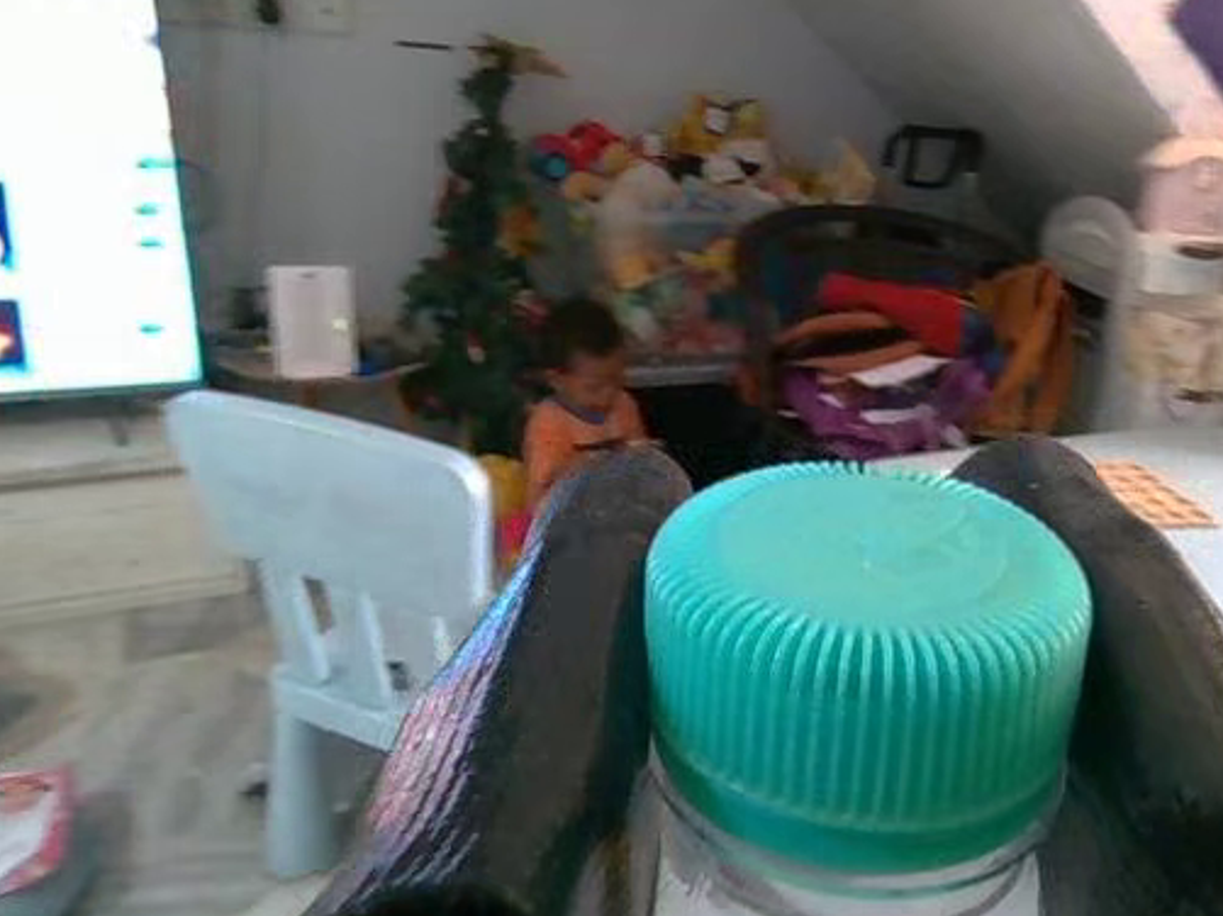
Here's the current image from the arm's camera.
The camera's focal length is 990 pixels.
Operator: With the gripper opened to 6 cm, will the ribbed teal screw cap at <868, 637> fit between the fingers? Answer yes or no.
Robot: Yes
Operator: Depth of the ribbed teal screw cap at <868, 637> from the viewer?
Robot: 6.2 cm
